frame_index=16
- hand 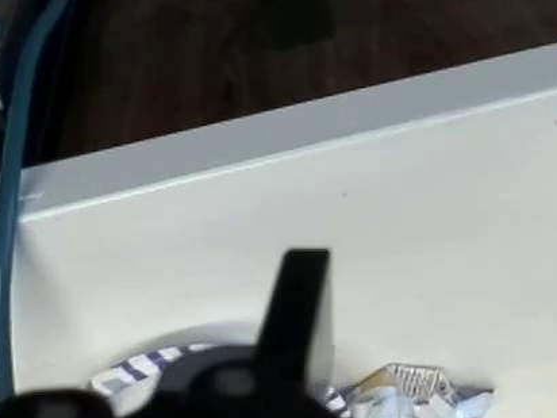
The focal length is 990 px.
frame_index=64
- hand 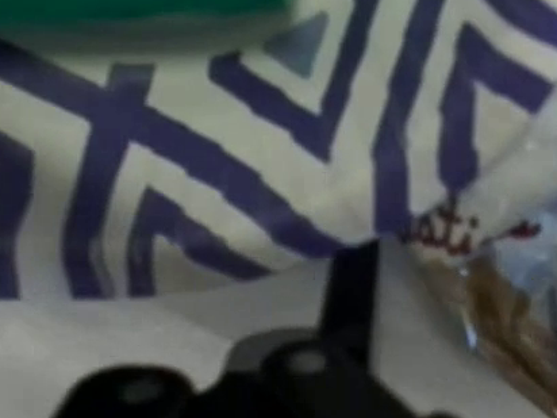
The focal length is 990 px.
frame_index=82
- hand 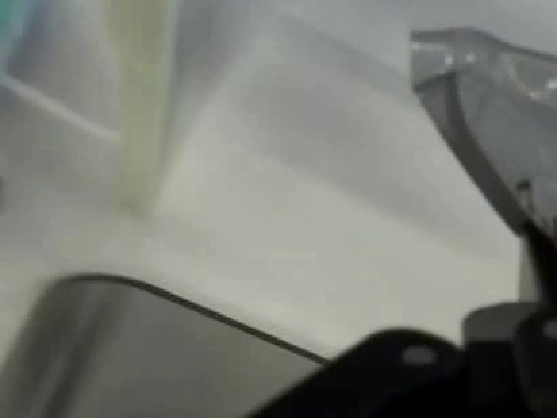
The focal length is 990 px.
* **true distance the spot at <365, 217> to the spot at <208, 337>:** 7 centimeters.
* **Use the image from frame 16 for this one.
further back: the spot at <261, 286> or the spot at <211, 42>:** The spot at <211, 42>.
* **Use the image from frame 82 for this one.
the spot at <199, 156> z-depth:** 31 centimeters.
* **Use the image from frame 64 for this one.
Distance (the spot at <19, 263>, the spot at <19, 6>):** 4 centimeters.
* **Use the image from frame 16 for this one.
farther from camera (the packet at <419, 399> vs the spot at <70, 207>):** The packet at <419, 399>.
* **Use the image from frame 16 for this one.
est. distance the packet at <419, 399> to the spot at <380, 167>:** 15 centimeters.
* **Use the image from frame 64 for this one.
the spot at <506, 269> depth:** 15 centimeters.
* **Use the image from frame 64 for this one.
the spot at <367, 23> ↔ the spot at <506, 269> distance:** 4 centimeters.
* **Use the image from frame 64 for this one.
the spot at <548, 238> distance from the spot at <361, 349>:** 4 centimeters.
